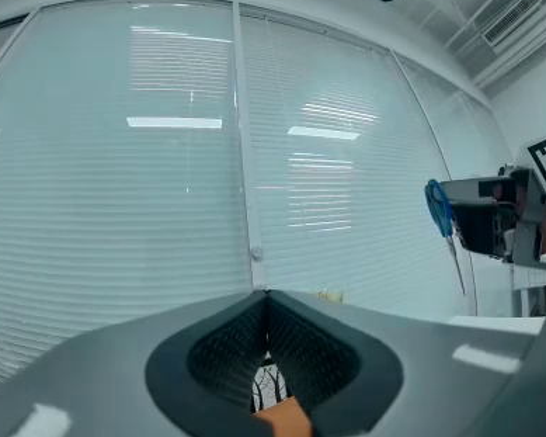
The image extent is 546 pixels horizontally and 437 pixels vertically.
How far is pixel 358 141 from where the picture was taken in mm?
793

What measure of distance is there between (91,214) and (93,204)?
26 mm

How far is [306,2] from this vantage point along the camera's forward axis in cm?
98.1

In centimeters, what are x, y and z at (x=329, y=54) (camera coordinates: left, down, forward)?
(-30.4, -86.7, 90.7)

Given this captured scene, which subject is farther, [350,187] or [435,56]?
[435,56]

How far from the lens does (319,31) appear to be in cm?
95.2

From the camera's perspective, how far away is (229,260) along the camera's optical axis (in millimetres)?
544

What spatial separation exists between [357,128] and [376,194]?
29.8 centimetres

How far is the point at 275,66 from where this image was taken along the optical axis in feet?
2.484

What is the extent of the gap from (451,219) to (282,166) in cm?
49.7

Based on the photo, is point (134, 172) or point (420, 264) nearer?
point (134, 172)

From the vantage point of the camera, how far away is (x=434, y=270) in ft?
2.542

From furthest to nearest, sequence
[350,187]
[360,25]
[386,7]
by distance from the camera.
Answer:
[386,7]
[360,25]
[350,187]

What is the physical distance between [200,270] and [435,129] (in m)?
1.463

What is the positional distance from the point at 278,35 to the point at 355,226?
97.8 cm

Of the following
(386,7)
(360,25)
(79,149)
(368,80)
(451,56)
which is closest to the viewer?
(79,149)

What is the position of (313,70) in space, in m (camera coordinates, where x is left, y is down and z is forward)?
(-0.191, -0.674, 0.824)

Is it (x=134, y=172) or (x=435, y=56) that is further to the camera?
(x=435, y=56)

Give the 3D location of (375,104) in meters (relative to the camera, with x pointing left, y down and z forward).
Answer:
(-0.517, -0.557, 0.902)

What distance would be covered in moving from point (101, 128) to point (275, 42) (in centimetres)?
84.0

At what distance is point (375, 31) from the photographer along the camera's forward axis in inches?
46.09

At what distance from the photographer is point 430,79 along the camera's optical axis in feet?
4.199

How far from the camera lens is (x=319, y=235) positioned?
25.17 inches
